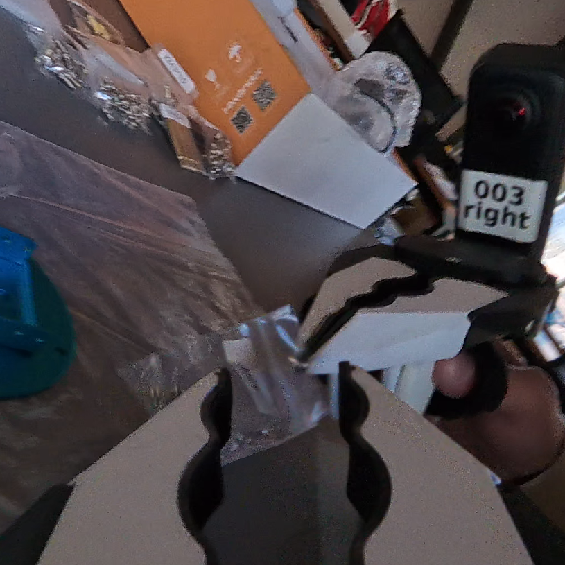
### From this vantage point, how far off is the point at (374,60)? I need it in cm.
72.1 cm

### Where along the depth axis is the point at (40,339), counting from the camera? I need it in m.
0.189 m

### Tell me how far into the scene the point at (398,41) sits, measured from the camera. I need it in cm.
239.7 cm

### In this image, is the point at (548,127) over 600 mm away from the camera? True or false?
false

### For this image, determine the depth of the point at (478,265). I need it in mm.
249 mm

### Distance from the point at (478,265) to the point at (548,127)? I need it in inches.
2.4 in

